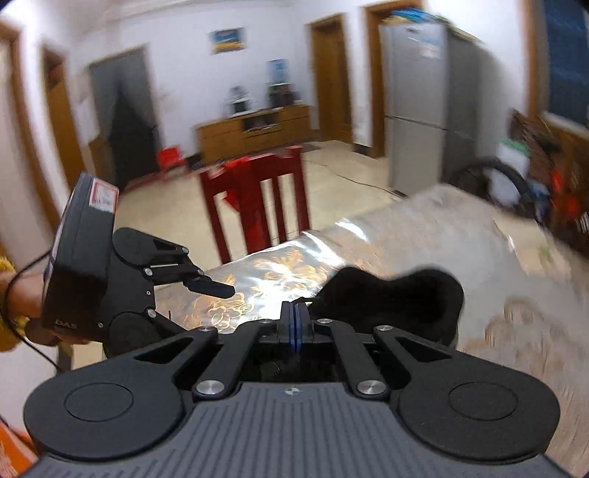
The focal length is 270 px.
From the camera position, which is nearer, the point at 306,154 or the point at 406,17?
the point at 406,17

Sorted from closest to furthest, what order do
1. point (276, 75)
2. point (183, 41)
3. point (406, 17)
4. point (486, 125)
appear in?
point (406, 17), point (486, 125), point (183, 41), point (276, 75)

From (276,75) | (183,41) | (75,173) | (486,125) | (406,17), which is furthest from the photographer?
(276,75)

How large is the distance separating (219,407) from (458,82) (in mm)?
2093

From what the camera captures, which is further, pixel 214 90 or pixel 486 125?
pixel 214 90

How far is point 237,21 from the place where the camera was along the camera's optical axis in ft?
9.640

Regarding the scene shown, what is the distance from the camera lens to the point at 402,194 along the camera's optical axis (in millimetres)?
2158

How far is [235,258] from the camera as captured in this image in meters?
1.674

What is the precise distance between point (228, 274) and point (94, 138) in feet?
11.766

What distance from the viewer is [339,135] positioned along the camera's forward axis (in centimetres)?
375.5

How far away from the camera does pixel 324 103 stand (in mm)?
3646

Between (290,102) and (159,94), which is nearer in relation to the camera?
(159,94)

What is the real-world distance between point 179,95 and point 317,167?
7.110 feet

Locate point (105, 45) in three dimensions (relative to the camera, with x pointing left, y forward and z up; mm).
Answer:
(2470, 2262, 2573)

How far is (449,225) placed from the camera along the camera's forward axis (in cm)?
46.1

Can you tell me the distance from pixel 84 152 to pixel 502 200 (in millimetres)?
3722

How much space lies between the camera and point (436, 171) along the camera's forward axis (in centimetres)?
173.7

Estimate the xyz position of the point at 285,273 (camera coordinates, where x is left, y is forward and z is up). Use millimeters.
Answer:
(11, 400, -49)

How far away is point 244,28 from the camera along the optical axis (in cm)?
303.2

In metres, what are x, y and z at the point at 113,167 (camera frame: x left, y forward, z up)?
(2.404, 3.009, 0.979)

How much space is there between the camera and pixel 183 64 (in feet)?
9.653

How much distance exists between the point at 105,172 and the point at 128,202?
25.54 inches

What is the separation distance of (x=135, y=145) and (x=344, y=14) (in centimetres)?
312.7
